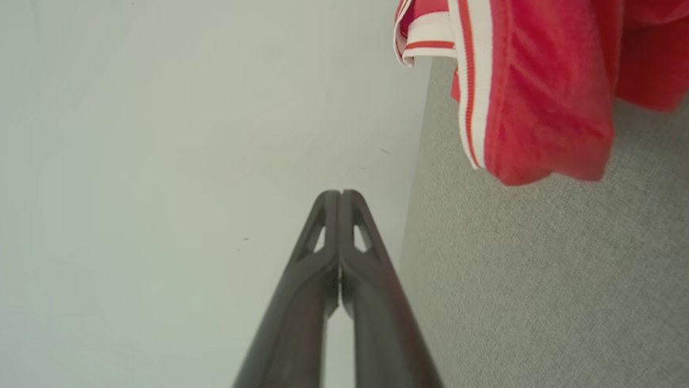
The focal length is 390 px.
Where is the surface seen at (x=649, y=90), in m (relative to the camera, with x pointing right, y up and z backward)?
(0.096, 0.032, -0.117)

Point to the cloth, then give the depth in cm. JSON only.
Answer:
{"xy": [545, 17], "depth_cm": 9.7}

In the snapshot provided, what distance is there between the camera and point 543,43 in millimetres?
100

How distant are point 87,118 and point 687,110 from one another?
65.8 centimetres

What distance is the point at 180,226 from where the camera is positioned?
2.145 feet

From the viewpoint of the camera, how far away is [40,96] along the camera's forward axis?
0.536 m

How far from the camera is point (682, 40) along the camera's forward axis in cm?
10.5

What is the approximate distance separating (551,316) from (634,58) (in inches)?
5.06

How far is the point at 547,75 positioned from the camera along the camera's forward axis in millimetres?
101

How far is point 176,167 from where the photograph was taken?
60.7cm

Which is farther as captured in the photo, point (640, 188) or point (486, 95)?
point (640, 188)

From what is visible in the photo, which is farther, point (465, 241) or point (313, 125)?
point (313, 125)

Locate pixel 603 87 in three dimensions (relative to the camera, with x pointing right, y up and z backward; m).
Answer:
(0.067, 0.027, -0.097)

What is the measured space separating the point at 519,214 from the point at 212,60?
47.5 cm

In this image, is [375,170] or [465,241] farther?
[375,170]

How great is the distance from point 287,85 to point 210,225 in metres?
0.263

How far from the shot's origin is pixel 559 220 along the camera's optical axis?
7.14 inches

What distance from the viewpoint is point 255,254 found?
67.1cm
